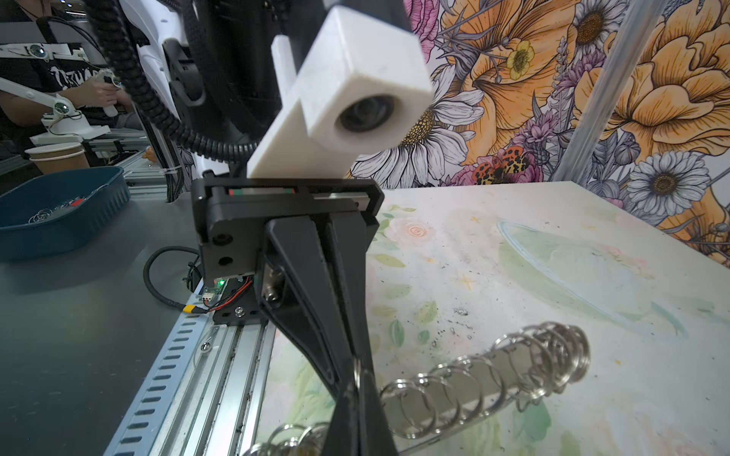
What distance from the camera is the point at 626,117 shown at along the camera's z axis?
578 mm

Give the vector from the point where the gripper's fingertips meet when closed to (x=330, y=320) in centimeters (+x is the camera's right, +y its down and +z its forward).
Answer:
(-1.0, -2.0, 1.2)

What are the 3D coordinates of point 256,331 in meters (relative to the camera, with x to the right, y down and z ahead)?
(-0.128, 0.107, 0.325)

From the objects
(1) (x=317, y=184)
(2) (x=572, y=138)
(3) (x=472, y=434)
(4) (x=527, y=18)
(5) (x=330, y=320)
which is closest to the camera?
(5) (x=330, y=320)

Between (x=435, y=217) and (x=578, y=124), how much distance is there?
47.6cm

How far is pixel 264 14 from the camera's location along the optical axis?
4.75 inches

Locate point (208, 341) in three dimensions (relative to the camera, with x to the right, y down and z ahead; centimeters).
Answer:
(-18.1, 11.5, 31.2)

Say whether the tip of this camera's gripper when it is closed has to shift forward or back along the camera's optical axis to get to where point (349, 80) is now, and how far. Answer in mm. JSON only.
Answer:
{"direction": "back", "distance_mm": 31}

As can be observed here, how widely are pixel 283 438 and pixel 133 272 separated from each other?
1.175ft

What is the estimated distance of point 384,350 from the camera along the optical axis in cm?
30.1

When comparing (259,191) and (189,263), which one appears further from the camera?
(189,263)

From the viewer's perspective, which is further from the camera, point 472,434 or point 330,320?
point 472,434

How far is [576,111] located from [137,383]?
0.961m

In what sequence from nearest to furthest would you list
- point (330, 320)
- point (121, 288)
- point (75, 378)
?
point (330, 320) → point (75, 378) → point (121, 288)

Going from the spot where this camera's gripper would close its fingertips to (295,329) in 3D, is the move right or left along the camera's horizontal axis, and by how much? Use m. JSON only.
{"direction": "left", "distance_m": 0.030}

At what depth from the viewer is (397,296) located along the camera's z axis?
14.36 inches

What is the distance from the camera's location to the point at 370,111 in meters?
0.079

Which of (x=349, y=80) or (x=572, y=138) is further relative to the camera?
(x=572, y=138)

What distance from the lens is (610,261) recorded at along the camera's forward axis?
0.424 metres

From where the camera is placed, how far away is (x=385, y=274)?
1.312ft

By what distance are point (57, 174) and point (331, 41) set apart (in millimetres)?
797

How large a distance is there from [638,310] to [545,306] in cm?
12.4

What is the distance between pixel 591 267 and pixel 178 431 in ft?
1.926

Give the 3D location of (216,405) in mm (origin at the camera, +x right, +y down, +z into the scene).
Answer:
(-144, 157, 261)

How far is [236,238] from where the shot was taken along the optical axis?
0.114m

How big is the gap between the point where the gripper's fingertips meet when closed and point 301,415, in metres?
0.198

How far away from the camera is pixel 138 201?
0.591 m
